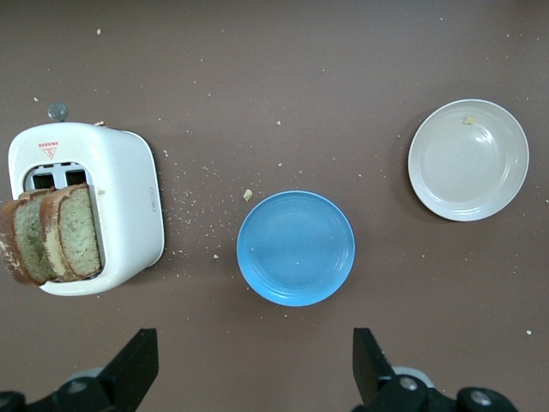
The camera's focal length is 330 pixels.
To be aimed dead at the white toaster at <129, 197>, I should move in my camera view up.
The left/right gap between the gripper fingers and the blue plate at <296, 246> measures 4.2 centimeters to the right.
The side-to-side move that centers the gripper on the white toaster at <129, 197> is 19.0 centimeters to the left.
The distance from the camera to the blue plate at <296, 246> is 57.5 centimeters.
